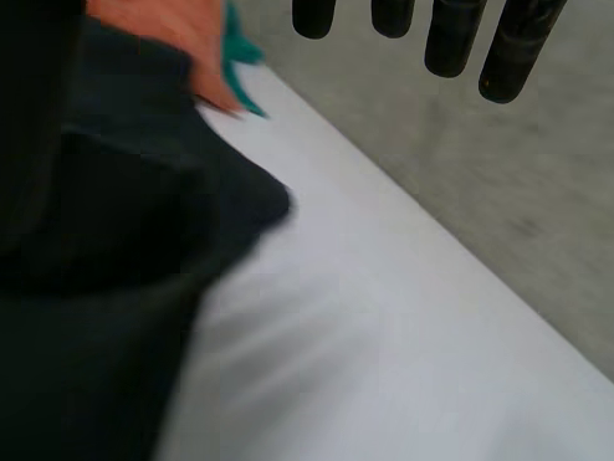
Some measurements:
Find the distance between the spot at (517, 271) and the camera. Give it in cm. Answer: Approximately 62.9 centimeters.
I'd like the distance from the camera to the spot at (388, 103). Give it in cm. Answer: Approximately 68.9 centimeters.
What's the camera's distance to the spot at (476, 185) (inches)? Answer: Approximately 25.2 inches.
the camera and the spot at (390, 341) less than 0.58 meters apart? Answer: Yep.
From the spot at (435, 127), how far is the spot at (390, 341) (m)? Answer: Approximately 0.375 meters.
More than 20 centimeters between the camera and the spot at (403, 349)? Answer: Yep.
